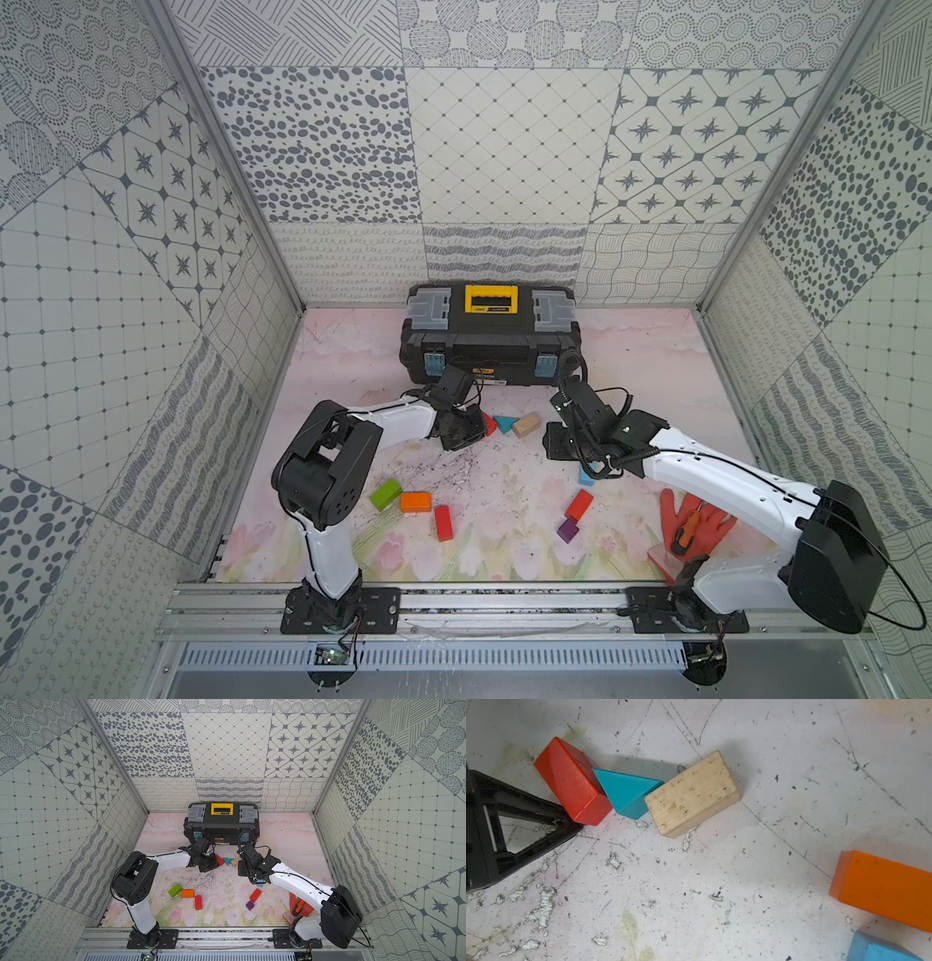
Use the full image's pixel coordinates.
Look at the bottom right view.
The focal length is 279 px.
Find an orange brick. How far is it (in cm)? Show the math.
Location: (899, 894)
Edges: (890, 919), (908, 866)
Size in pixels = √((908 - 890)² + (919 - 866)²) = 56 px
Actual size ≈ 2.9 cm
Depth = focal length × actual size / size in pixels = 279 × 2.9 / 56 = 14.4 cm
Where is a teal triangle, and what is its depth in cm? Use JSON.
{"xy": [629, 791], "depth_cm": 19.8}
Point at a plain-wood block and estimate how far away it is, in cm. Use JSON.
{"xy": [693, 793], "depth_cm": 18.7}
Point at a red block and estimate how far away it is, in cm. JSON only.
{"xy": [574, 781], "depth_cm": 20.9}
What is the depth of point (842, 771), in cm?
19.1
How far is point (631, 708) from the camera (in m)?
0.233
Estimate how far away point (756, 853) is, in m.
0.204
